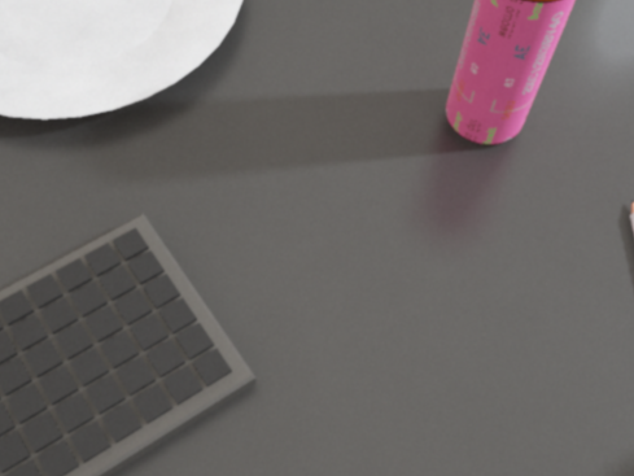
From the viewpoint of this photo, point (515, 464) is 44.0 cm away.
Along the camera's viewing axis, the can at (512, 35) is 45.8 cm out.
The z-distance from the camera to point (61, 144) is 53.6 cm.
